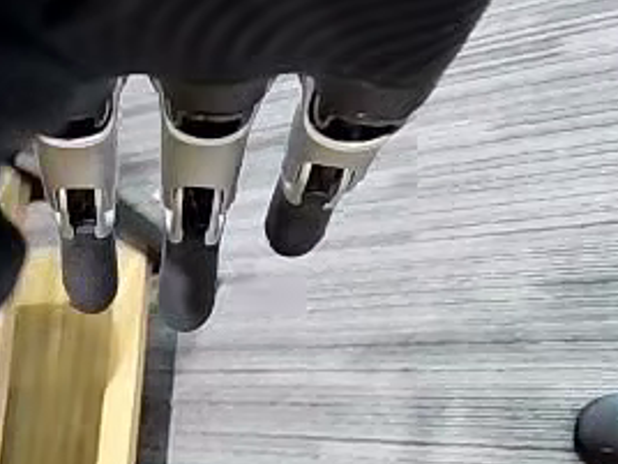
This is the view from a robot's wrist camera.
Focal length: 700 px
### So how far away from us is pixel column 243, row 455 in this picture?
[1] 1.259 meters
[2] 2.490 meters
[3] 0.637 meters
3

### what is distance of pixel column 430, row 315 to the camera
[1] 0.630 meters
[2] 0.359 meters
1

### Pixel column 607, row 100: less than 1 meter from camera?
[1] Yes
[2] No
1

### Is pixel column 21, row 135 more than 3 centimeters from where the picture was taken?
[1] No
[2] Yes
2

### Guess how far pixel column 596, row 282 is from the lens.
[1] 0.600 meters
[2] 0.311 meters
1

